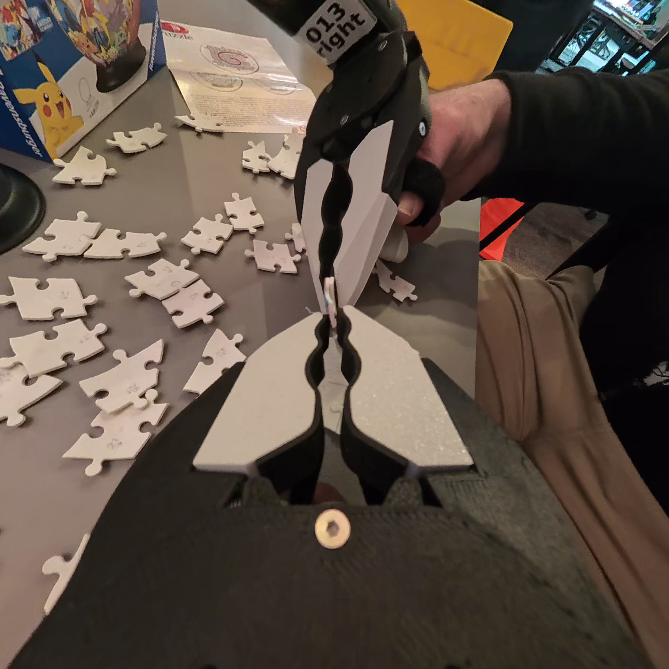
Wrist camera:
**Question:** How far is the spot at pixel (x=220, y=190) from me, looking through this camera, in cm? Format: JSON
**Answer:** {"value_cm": 23.0}

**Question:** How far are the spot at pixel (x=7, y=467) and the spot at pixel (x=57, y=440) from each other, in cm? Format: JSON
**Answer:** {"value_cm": 1.7}

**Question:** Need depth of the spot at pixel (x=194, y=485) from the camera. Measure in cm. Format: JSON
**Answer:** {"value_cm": 5.9}

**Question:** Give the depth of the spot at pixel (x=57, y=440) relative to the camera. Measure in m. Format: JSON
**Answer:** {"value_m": 0.128}

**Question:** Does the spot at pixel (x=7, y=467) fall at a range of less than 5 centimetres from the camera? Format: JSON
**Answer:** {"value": false}

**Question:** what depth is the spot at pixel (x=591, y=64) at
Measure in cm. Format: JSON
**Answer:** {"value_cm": 329.6}

